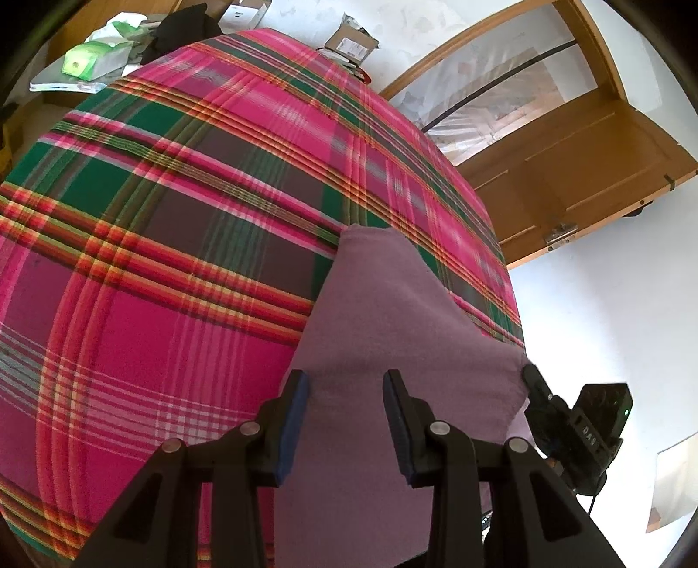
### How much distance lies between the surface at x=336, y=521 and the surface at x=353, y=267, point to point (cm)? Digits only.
15.9

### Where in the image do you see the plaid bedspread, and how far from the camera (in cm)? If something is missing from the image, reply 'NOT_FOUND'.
x=175, y=262, 11.9 centimeters

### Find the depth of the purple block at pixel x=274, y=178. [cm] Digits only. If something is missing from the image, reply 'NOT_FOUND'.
NOT_FOUND

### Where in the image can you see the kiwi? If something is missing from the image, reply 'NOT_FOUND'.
NOT_FOUND

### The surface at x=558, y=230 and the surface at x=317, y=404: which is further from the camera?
surface at x=558, y=230

